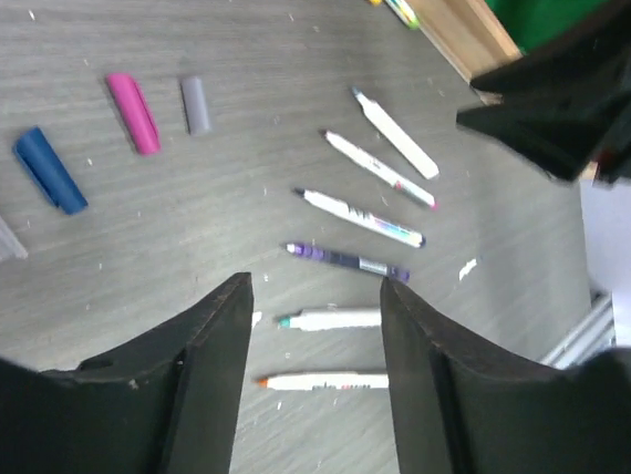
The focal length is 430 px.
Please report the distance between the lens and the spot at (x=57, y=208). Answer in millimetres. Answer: 209 millimetres
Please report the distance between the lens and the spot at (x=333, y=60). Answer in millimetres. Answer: 314 millimetres
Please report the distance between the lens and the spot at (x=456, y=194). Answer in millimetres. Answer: 406 millimetres
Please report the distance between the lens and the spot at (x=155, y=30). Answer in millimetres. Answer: 237 millimetres
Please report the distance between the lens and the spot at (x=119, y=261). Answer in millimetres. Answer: 228 millimetres
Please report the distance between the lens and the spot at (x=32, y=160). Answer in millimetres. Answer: 197 millimetres
